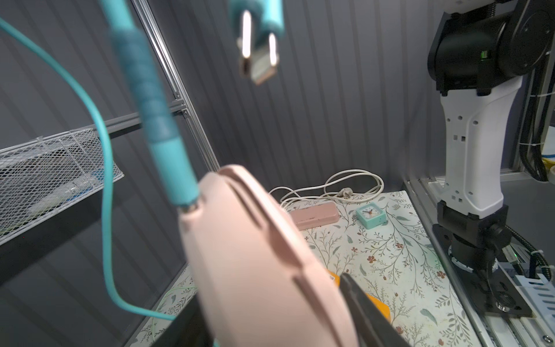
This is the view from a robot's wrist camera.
[request] Is the surface at (470, 264) farther from the camera than the surface at (338, 231)? Write 1 for yes and 0 for no.
[reply] 0
[request] How far back from the lens is the surface at (365, 185)? Give it in centimeters. Round it. Reply in plain English.
[reply] The surface at (365, 185) sits about 71 cm away.
[request] is the surface at (469, 74) more distant from the lens than the surface at (402, 32)
Write 1 for yes and 0 for no.
[reply] 0
[request] From this vantage point, how far off is the surface at (427, 209)? Give it in centimeters. Round it. Reply in plain English.
[reply] Somewhere near 55 cm.
[request] Give me the range from the camera to the surface at (360, 91). Give it in centimeters. Round it. Reply in plain English.
[reply] Roughly 59 cm.
[request] Tell me how far it is between the surface at (402, 32) and the surface at (427, 209). Give it in centimeters. Round it. Reply in plain English.
[reply] Looks like 45 cm.
[request] Roughly how far is the surface at (470, 264) from the surface at (338, 231) in the actual scene? Give it in centimeters. Round it. Reply in plain English.
[reply] Approximately 28 cm.
